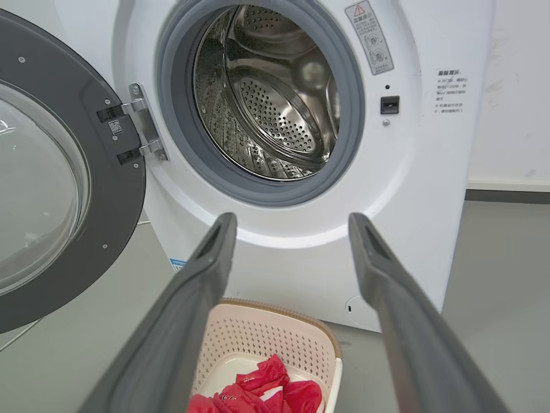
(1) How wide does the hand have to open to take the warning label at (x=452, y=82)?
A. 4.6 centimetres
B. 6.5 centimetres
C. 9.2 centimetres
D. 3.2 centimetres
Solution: D
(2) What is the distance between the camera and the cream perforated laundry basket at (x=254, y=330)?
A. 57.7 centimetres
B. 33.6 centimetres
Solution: A
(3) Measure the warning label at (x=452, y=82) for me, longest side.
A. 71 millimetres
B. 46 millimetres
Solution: B
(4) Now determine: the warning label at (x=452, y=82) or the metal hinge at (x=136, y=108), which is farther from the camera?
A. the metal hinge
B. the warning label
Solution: A
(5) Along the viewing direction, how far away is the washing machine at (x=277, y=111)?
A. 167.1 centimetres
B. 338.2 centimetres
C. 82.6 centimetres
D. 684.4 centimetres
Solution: C
